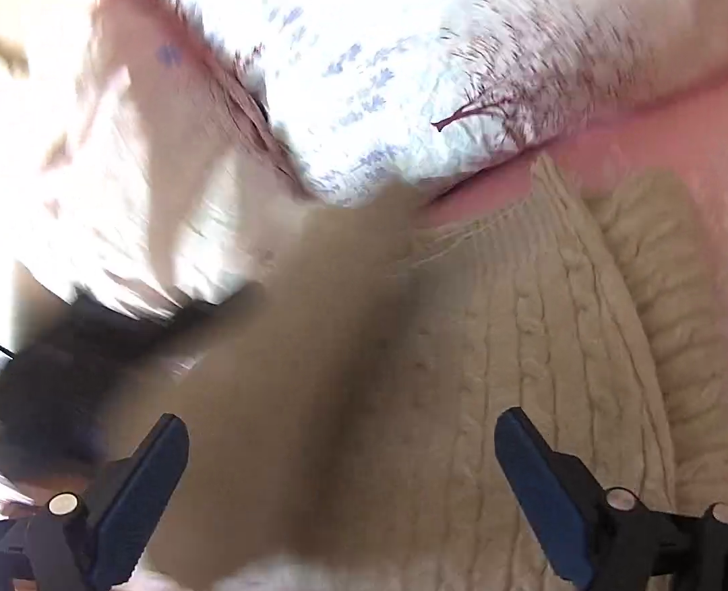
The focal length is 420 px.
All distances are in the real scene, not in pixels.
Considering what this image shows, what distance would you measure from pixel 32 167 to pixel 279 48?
0.52 meters

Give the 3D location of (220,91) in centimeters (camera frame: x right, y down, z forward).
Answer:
(-11.5, -16.7, 29.7)

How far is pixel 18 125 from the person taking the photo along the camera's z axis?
1.312 ft

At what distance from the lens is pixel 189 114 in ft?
0.96

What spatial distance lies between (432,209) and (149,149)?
0.23m

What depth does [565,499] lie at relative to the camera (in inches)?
2.69

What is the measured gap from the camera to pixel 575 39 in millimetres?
157

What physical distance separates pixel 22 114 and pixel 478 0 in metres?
0.58

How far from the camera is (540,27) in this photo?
15.9 cm

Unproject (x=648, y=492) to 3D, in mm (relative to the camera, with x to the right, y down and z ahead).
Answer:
(86, 58, 93)

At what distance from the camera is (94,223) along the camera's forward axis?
34.4 cm

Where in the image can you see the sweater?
(532, 350)

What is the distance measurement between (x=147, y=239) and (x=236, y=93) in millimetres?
150

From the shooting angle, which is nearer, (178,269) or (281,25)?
(281,25)

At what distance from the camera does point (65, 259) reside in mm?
411

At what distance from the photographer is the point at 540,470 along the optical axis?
0.08 meters

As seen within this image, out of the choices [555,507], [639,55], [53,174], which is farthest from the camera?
[53,174]

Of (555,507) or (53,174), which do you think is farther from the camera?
(53,174)
